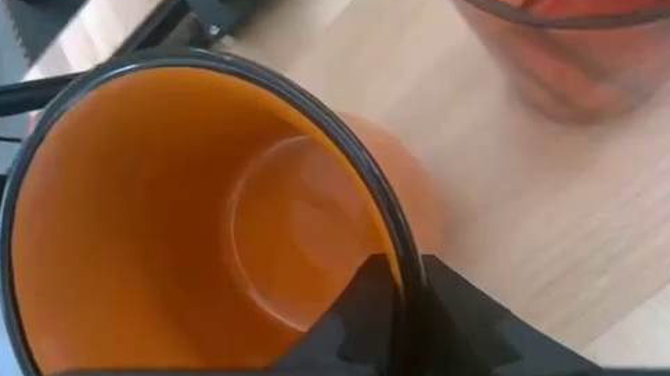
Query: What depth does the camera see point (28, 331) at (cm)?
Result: Point (28, 331) sits about 12.4cm away.
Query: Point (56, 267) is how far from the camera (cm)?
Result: Close to 13.3cm.
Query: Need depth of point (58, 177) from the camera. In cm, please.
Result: Point (58, 177) sits about 12.8cm away.
